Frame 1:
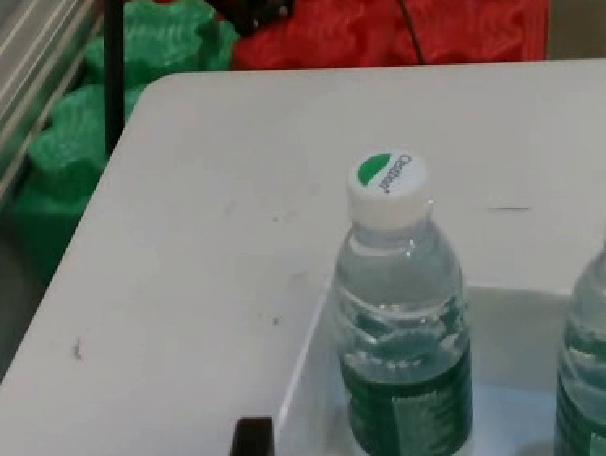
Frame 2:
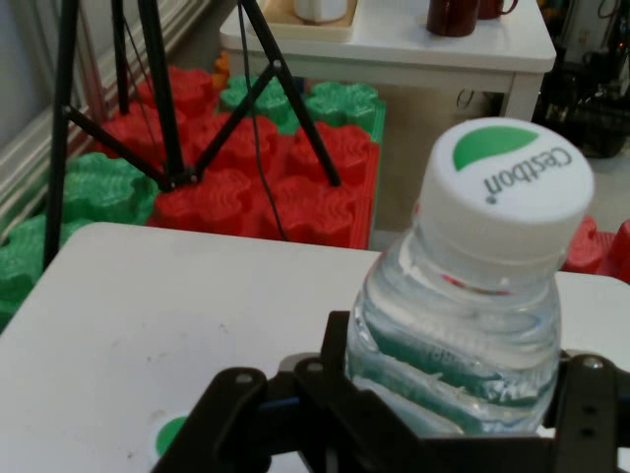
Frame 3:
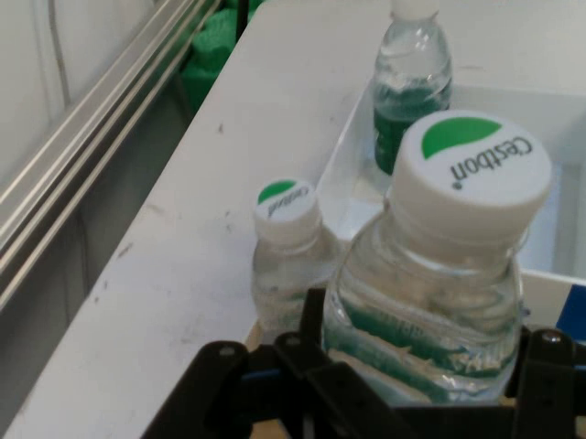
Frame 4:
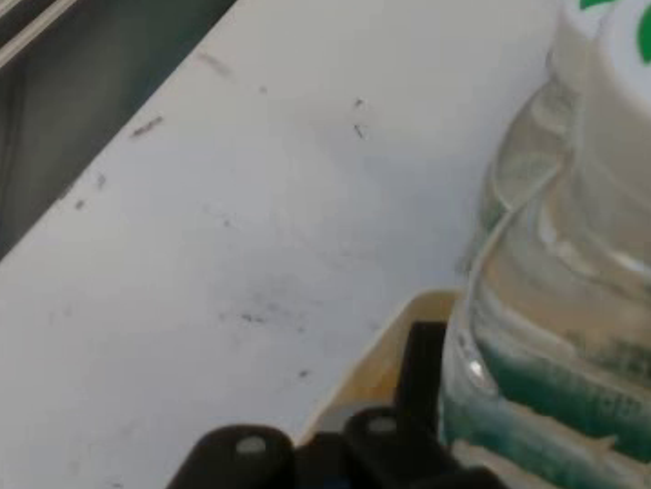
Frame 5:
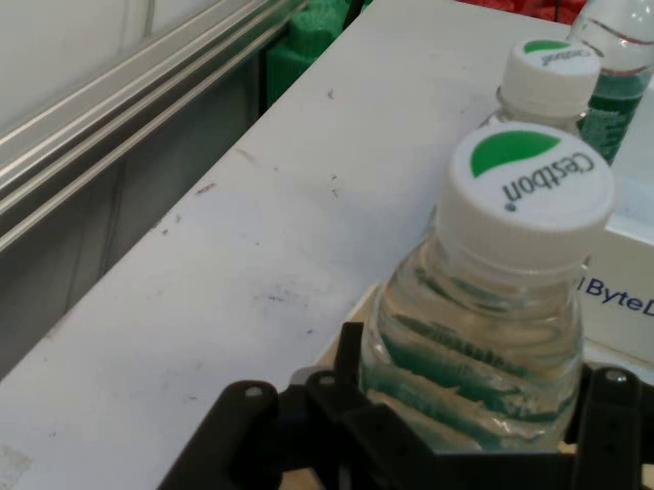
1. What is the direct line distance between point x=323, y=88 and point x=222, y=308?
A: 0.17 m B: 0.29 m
B: 0.29 m
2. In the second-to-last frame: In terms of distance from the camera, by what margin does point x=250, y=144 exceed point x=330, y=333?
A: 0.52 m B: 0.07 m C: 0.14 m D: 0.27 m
B: 0.07 m
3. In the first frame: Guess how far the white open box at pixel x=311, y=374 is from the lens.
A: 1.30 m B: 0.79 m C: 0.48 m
C: 0.48 m
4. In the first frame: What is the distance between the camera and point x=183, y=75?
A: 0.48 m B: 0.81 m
B: 0.81 m
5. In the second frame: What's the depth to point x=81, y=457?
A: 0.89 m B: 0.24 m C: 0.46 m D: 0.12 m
C: 0.46 m
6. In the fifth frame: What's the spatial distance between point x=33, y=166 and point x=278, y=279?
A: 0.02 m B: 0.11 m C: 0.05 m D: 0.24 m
D: 0.24 m
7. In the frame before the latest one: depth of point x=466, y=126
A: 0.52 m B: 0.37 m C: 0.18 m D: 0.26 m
A: 0.52 m
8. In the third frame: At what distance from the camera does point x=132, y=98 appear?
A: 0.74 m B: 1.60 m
A: 0.74 m
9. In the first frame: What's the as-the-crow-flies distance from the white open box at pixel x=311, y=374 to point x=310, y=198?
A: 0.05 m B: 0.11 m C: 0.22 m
C: 0.22 m
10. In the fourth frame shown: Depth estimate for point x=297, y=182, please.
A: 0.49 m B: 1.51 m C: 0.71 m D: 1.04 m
A: 0.49 m
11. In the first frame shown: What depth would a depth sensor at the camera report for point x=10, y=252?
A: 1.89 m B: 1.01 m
B: 1.01 m
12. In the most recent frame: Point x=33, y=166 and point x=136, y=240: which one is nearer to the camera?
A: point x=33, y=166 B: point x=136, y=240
A: point x=33, y=166
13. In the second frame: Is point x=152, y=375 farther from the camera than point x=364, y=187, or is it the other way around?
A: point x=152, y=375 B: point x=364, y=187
B: point x=364, y=187
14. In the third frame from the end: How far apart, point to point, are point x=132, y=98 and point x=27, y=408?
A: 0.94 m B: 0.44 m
B: 0.44 m
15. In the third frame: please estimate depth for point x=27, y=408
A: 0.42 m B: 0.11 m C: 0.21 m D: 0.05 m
A: 0.42 m
